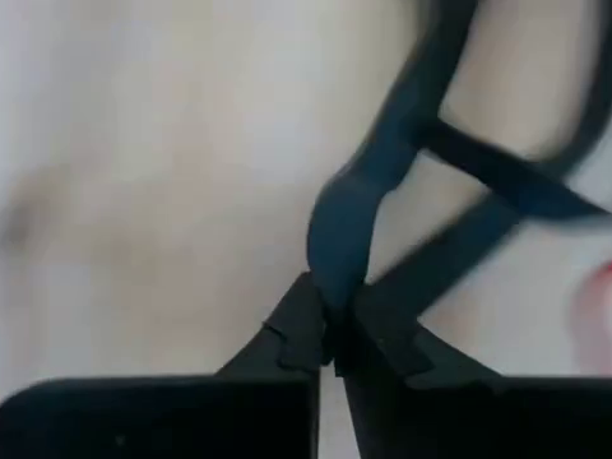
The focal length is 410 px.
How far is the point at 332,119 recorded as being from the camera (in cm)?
12.0

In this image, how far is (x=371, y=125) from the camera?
121 millimetres

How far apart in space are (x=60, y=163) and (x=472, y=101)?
120 millimetres

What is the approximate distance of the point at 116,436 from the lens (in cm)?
3.5

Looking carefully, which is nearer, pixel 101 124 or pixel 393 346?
pixel 393 346

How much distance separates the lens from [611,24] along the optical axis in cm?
12.9

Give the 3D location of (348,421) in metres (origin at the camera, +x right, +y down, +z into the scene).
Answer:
(0.012, 0.055, 0.119)

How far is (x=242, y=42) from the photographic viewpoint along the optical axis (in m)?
0.117

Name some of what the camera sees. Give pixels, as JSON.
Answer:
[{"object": "black rubber band", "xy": [378, 191]}]

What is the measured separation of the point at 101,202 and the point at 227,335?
0.051 metres

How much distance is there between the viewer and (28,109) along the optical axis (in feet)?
0.362

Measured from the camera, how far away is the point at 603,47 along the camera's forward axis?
0.424 ft

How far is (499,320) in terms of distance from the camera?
4.91 inches

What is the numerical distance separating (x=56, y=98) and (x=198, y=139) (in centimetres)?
4.0

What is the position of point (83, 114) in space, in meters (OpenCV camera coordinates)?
(-0.062, -0.032, 0.112)

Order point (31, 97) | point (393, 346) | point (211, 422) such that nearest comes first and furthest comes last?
point (211, 422) → point (393, 346) → point (31, 97)
